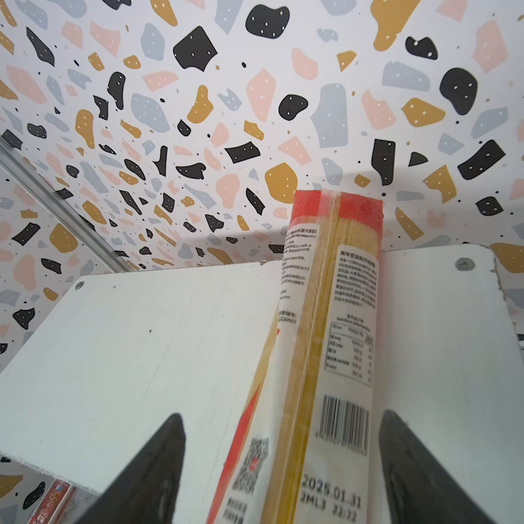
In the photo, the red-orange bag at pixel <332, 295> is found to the right of the gripper.
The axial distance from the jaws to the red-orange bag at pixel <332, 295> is 105 mm.
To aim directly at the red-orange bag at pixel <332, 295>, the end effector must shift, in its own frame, down.
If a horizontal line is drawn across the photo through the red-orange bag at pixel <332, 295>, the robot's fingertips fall below it.
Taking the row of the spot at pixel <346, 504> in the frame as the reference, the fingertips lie above it.
